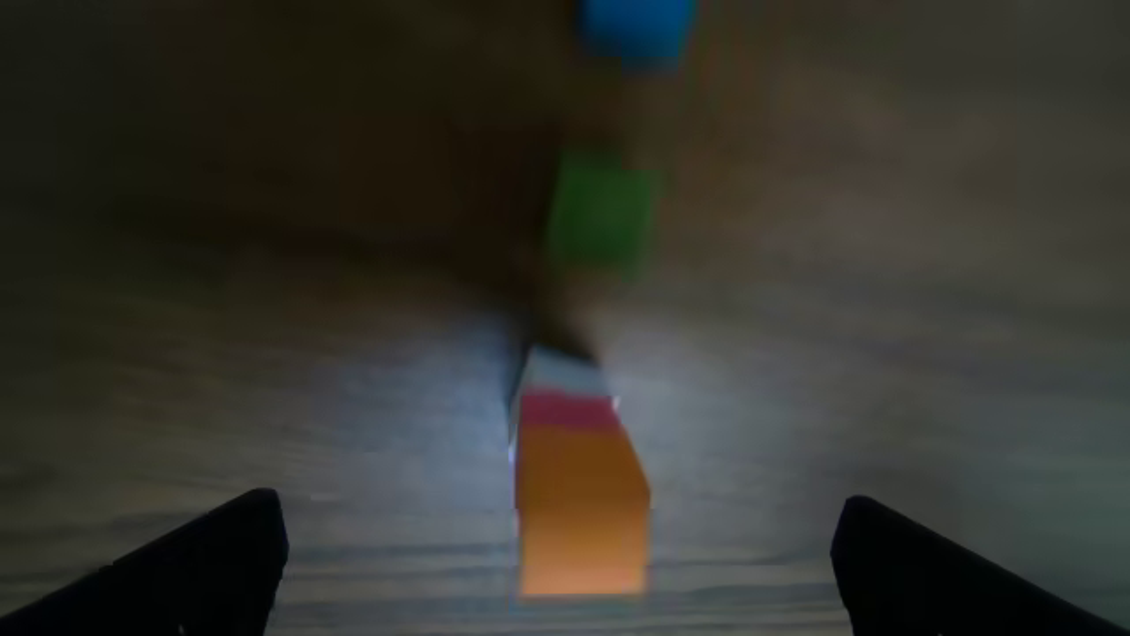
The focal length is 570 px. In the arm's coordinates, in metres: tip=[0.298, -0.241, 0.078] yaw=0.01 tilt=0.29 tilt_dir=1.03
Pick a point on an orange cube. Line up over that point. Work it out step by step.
Orange cube: at (583, 513)
Where the gripper would land: (546, 487)
Offset right in the image ≈ 0.007 m
Offset up in the image ≈ -0.003 m
Image right, in the arm's axes = (cos(yaw), sin(yaw)) = (cos(0.01), sin(0.01)) = (1.000, 0.010)
Image up, in the arm's axes = (-sin(yaw), cos(yaw)) = (-0.010, 1.000)
Move = offset right * image right + offset up * image up = 0.007 * (1.000, 0.010) + (-0.003) * (-0.010, 1.000) = (0.007, -0.003) m
Goal = tip + move = (0.298, -0.241) + (0.007, -0.003) = (0.305, -0.244) m
Length of the move = sqrt(0.007^2 + (-0.003)^2) = 0.008 m
Lined up before moving (within 0.02 m)? 0.008 < 0.02, so yes
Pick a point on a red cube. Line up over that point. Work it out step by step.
Red cube: at (569, 410)
Where the gripper would land: (546, 487)
Offset right in the image ≈ 0.009 m
Offset up in the image ≈ 0.002 m
Image right, in the arm's axes = (cos(yaw), sin(yaw)) = (cos(0.01), sin(0.01)) = (1.000, 0.010)
Image up, in the arm's axes = (-sin(yaw), cos(yaw)) = (-0.010, 1.000)
Move = offset right * image right + offset up * image up = 0.009 * (1.000, 0.010) + 0.002 * (-0.010, 1.000) = (0.009, 0.002) m
Goal = tip + move = (0.298, -0.241) + (0.009, 0.002) = (0.307, -0.239) m
Length of the move = sqrt(0.009^2 + 0.002^2) = 0.009 m
Lined up before moving (within 0.02 m)? 0.009 < 0.02, so yes
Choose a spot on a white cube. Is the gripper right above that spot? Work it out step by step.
White cube: at (562, 370)
Where the gripper would land: (546, 487)
Offset right in the image ≈ 0.010 m
Offset up in the image ≈ 0.004 m
Image right, in the arm's axes = (cos(yaw), sin(yaw)) = (cos(0.01), sin(0.01)) = (1.000, 0.010)
Image up, in the arm's axes = (-sin(yaw), cos(yaw)) = (-0.010, 1.000)
Move = offset right * image right + offset up * image up = 0.010 * (1.000, 0.010) + 0.004 * (-0.010, 1.000) = (0.010, 0.004) m
Goal = tip + move = (0.298, -0.241) + (0.010, 0.004) = (0.308, -0.237) m
Length of the move = sqrt(0.010^2 + 0.004^2) = 0.011 m
Lined up (within 0.02 m)? 0.011 < 0.02, so yes
